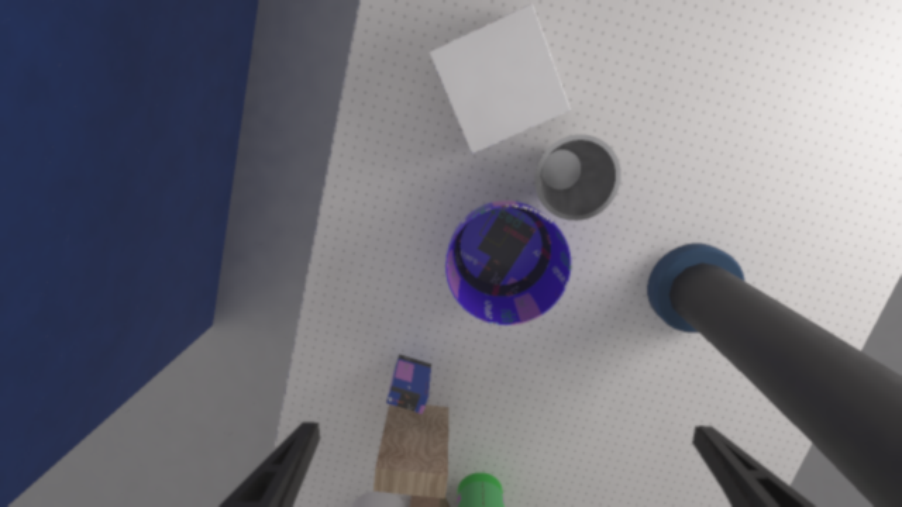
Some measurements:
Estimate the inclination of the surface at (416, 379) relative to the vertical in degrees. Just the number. 0
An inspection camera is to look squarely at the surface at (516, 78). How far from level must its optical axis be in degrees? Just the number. 90
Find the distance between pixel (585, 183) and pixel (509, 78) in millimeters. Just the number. 122
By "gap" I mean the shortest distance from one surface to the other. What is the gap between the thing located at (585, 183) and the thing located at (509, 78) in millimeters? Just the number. 19
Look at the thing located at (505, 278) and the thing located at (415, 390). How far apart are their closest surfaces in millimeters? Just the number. 94
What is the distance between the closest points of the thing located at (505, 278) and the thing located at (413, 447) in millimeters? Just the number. 136
